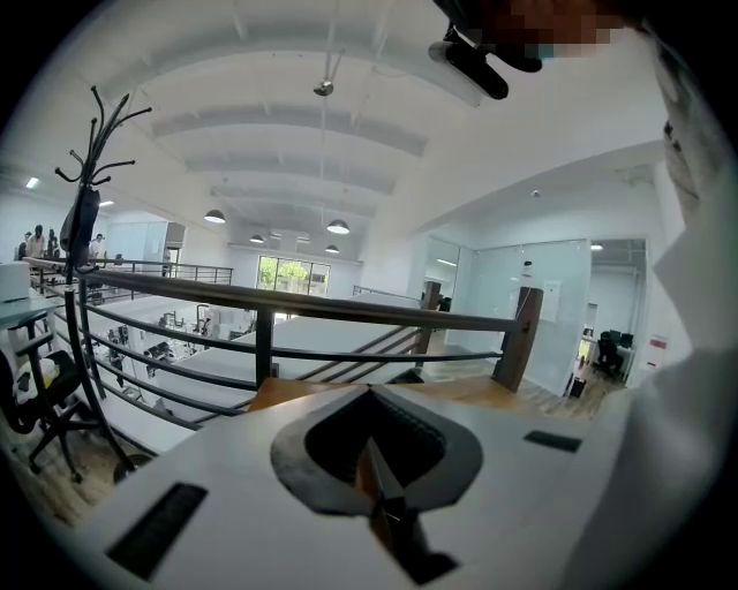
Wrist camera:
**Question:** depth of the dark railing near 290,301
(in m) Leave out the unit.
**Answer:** 0.58

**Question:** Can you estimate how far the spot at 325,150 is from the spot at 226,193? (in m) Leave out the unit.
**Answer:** 3.56

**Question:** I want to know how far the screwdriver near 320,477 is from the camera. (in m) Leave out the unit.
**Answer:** Not in view.

